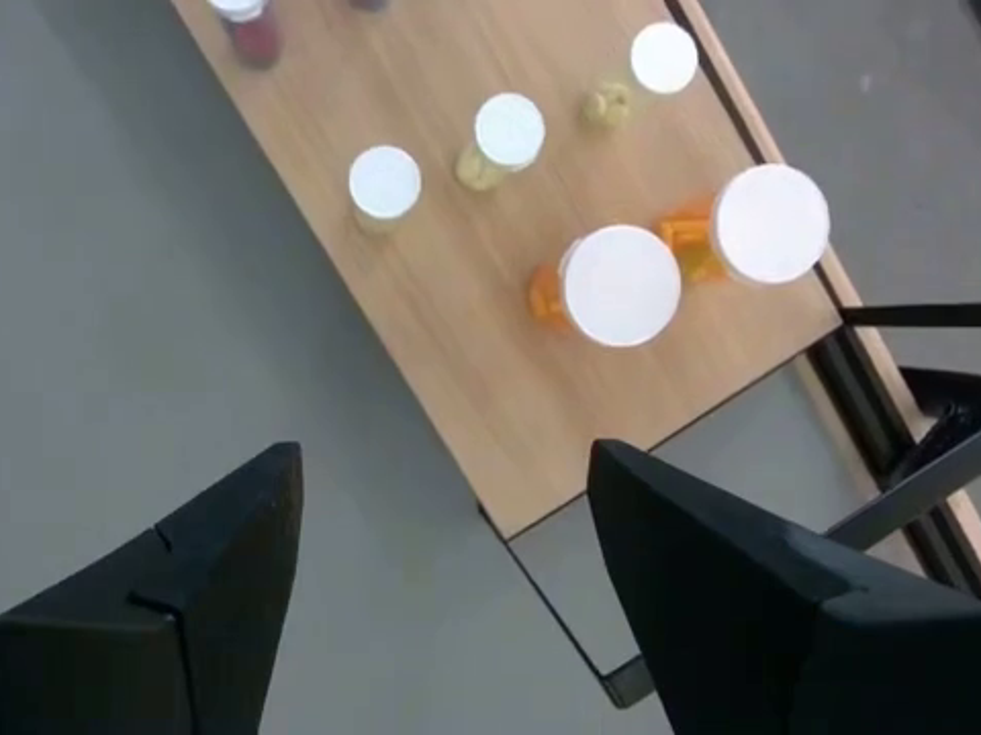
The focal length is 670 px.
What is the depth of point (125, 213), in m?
0.338
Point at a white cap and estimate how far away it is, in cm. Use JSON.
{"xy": [773, 211], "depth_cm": 24.7}
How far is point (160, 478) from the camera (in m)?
0.346
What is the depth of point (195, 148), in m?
0.339
